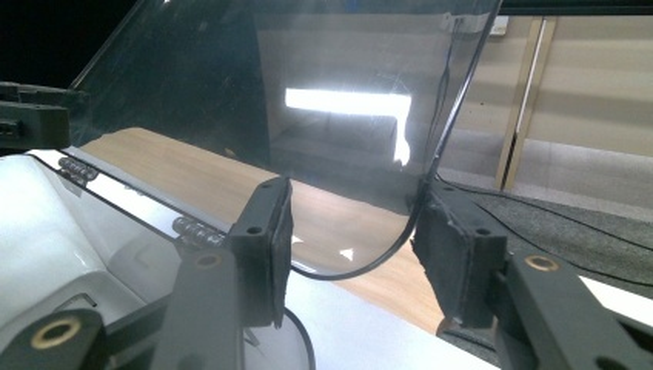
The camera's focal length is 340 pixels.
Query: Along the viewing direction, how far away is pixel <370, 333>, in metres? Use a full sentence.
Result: The distance from the camera to pixel <370, 333> is 0.185 metres.
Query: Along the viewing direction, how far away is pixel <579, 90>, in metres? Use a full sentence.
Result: The distance from the camera to pixel <579, 90> is 1.010 metres.
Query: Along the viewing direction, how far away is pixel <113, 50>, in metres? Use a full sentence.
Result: The distance from the camera to pixel <113, 50> is 0.221 metres.
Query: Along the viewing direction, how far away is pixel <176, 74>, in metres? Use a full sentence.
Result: The distance from the camera to pixel <176, 74> is 0.208 metres.
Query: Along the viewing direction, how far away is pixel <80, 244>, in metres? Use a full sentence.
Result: The distance from the camera to pixel <80, 244> is 0.229 metres.
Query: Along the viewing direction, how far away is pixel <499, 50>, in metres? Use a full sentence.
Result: The distance from the camera to pixel <499, 50> is 1.048 metres.
